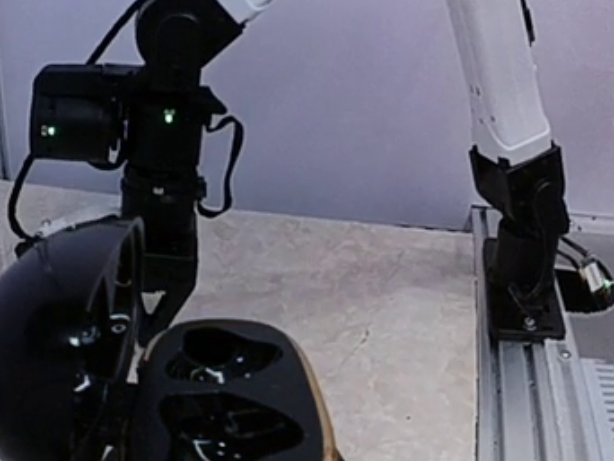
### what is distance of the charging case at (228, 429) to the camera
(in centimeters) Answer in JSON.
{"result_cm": 7.3}

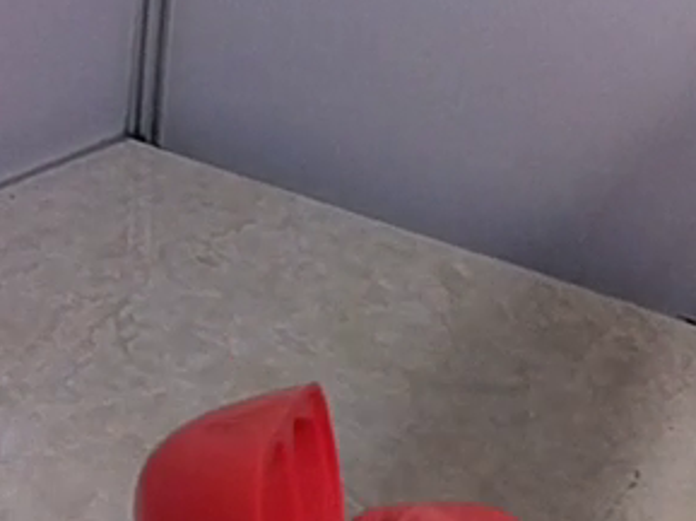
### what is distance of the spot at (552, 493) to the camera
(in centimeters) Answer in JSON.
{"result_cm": 48.7}

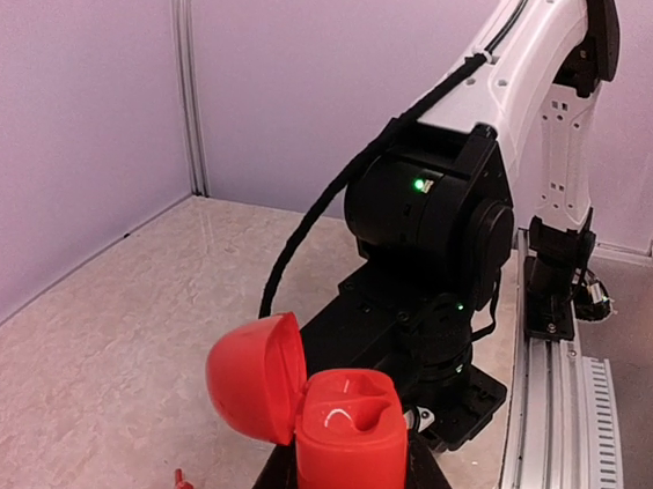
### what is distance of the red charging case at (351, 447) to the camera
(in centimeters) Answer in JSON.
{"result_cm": 6.0}

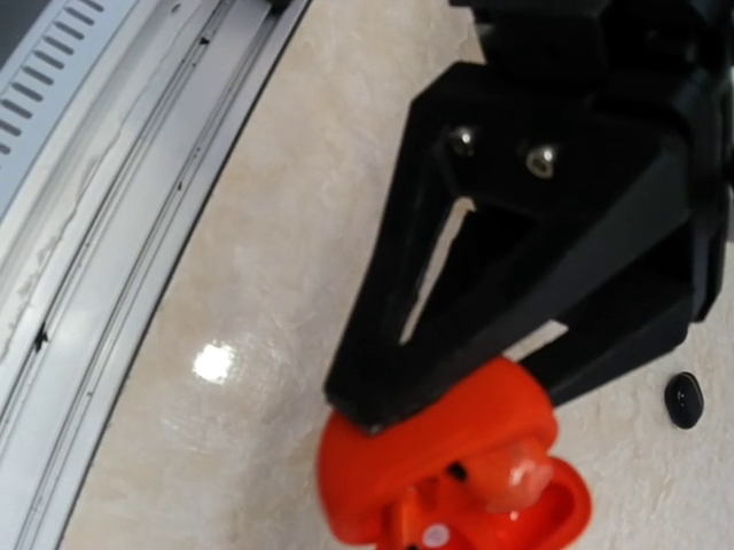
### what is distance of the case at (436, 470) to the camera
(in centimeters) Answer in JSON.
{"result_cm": 10.0}

